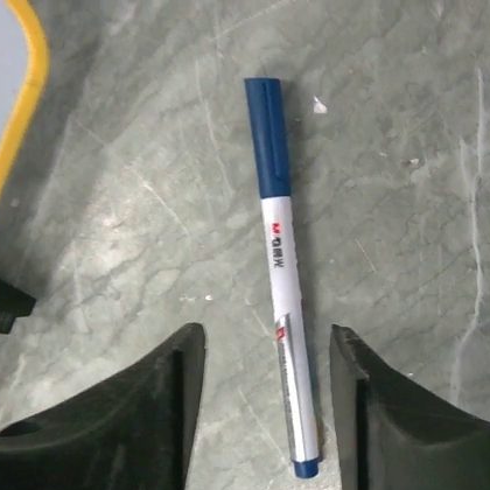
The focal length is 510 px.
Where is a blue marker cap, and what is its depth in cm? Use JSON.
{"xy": [263, 90], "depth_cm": 16.7}
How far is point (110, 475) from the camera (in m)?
0.085
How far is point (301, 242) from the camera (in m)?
0.179
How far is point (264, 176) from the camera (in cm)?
17.1
